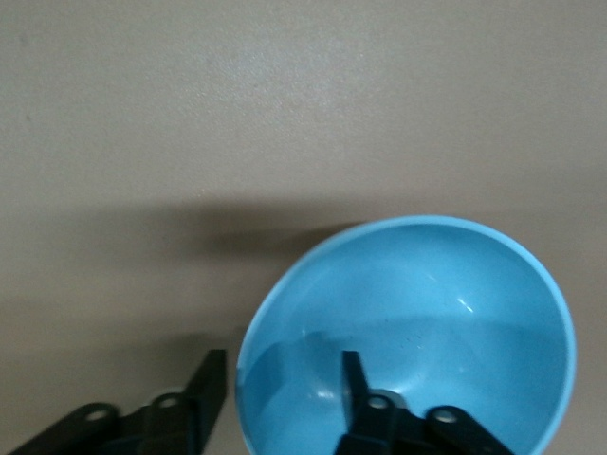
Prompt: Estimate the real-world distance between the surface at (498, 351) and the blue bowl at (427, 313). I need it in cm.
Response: 3.6 cm

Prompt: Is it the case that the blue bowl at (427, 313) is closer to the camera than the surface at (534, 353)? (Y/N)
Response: N

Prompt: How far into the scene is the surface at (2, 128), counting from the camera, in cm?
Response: 15.7 cm

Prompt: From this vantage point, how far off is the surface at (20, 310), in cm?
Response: 17.3 cm

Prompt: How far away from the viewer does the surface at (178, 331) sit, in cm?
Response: 18.2 cm

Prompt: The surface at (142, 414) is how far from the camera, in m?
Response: 0.111 m

